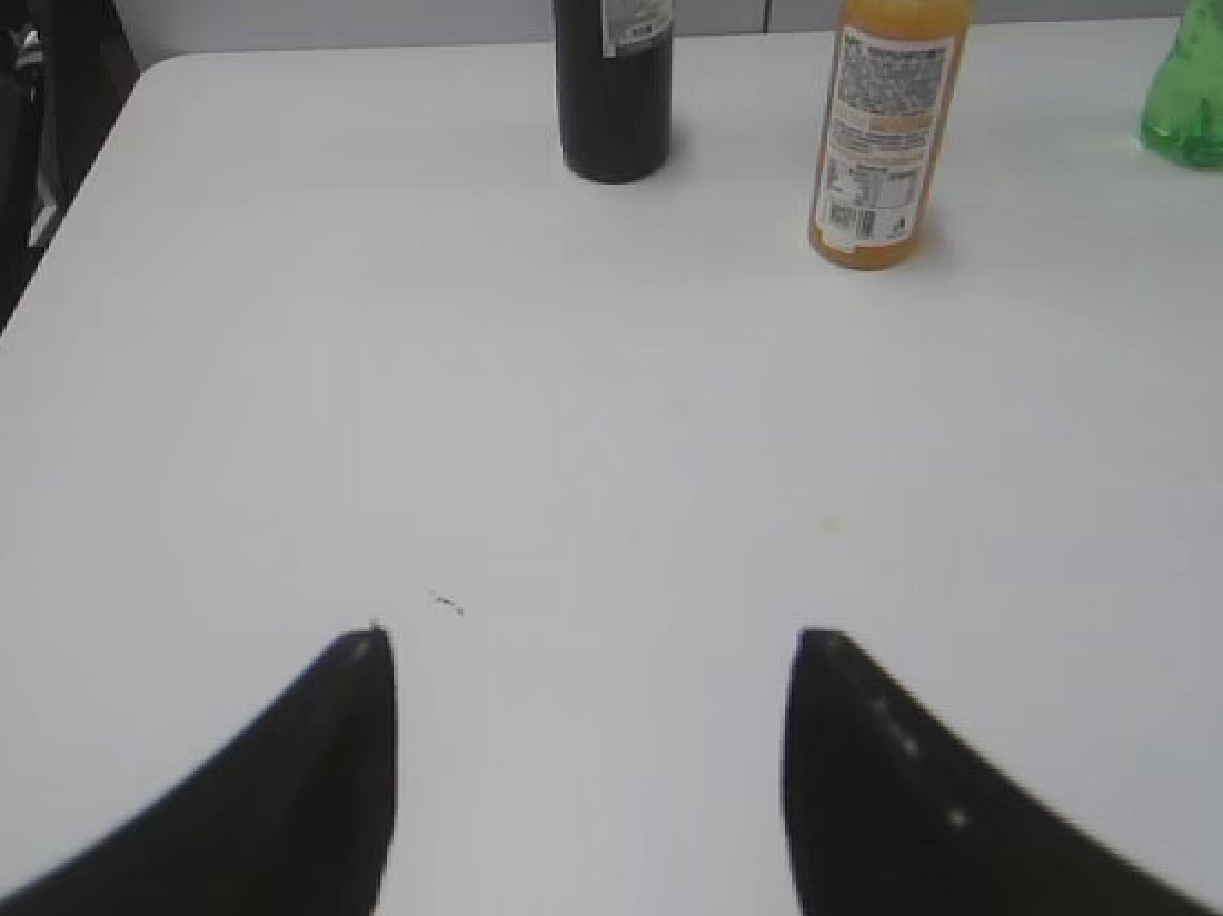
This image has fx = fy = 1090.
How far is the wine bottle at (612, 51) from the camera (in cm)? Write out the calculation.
Real span ≈ 5.5 cm
Endpoints: (557, 51), (670, 51)
Span in pixels = 670 − 557 = 113 px
Distance from the camera = focal length × real span ÷ span in pixels = 1090 × 5.5 ÷ 113 = 53.1 cm
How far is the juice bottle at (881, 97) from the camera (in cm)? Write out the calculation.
Real span ≈ 4.8 cm
Endpoints: (831, 86), (946, 112)
Span in pixels = √((946 − 831)² + (112 − 86)²) = 118 px
Distance from the camera = focal length × real span ÷ span in pixels = 1090 × 4.8 ÷ 118 = 44.3 cm
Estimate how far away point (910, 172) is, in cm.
47.2
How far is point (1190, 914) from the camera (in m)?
0.069
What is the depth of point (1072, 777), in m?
0.347
